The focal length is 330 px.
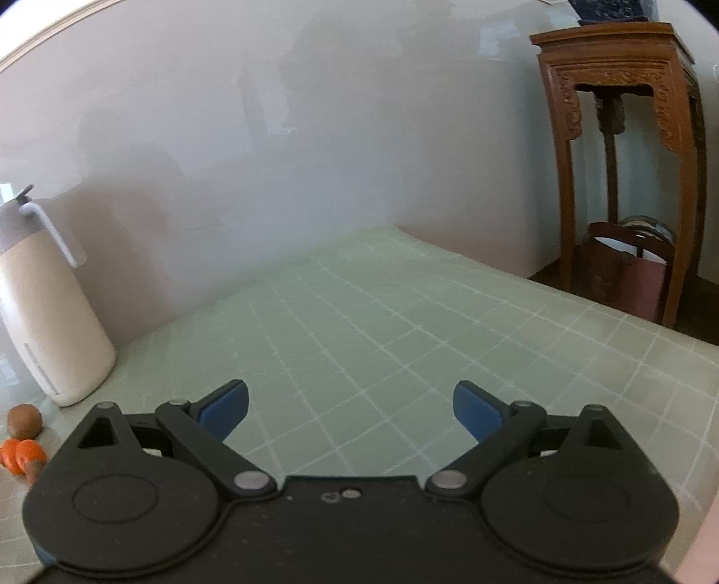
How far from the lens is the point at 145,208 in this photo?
15.15 inches

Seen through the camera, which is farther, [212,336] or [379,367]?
[212,336]

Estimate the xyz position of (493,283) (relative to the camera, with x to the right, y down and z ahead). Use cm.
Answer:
(13.3, -2.1, 29.8)

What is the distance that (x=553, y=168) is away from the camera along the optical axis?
2.274ft

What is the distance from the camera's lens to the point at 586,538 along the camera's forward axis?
3.4cm

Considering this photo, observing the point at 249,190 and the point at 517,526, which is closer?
the point at 517,526

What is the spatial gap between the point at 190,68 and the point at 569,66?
24.72 inches

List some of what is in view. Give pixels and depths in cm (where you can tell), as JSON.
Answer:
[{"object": "carved wooden stand", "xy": [612, 165], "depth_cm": 60.2}, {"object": "kiwi", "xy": [25, 421]}]

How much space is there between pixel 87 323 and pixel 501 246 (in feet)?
2.521

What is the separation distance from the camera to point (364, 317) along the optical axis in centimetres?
30.9

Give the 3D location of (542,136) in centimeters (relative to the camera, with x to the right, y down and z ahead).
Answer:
(46.1, -41.2, 64.5)

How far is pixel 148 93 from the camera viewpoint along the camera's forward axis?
0.328 metres

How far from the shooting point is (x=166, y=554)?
3.4cm

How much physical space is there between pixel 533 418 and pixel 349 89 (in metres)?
0.523

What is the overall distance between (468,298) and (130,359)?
40.5cm

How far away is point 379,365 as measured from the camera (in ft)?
0.806

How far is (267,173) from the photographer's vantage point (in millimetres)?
443

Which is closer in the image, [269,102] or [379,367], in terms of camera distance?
[379,367]
